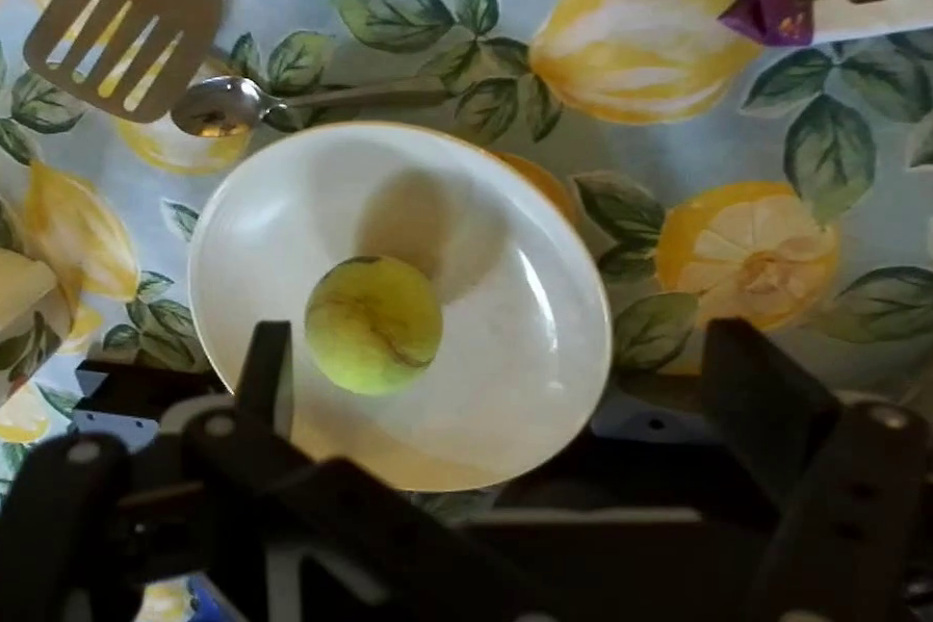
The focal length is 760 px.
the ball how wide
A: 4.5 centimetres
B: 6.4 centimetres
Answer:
B
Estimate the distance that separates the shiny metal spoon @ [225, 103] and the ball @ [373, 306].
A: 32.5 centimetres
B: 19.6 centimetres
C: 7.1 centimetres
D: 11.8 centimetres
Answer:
D
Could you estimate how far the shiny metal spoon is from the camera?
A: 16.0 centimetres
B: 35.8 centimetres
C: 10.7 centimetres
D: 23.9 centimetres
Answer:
B
